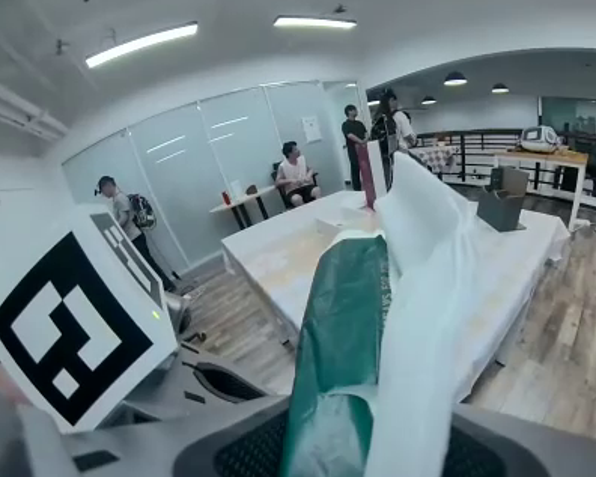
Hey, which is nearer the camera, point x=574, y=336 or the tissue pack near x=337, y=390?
That's the tissue pack near x=337, y=390.

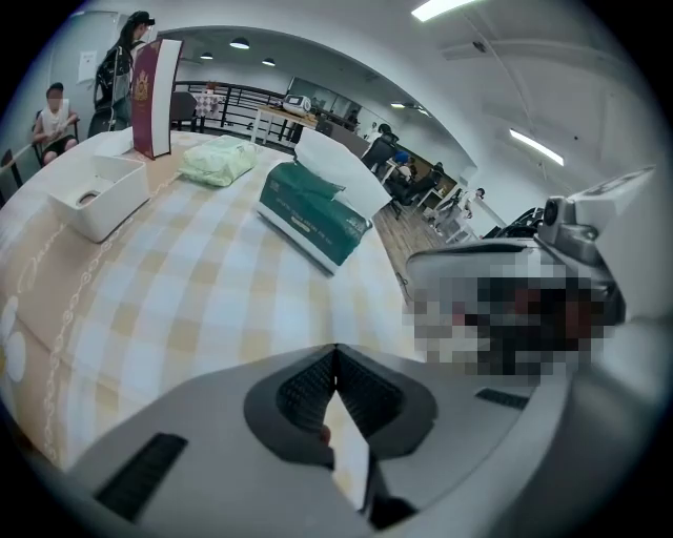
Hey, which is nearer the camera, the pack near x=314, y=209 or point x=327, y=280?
That's the pack near x=314, y=209.

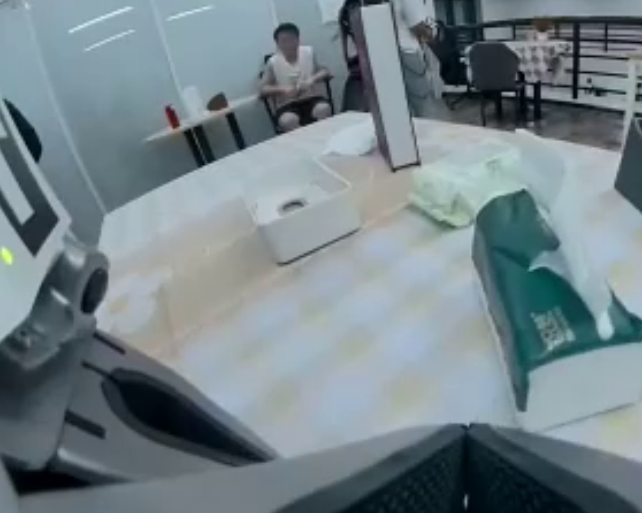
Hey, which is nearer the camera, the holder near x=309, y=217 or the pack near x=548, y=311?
That's the pack.

